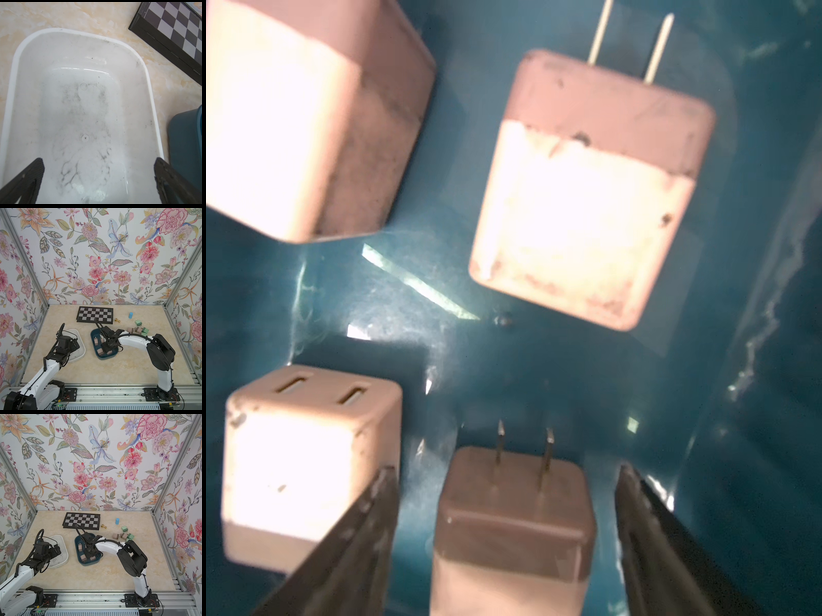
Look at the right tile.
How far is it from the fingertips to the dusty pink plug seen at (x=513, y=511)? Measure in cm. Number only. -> 0.8
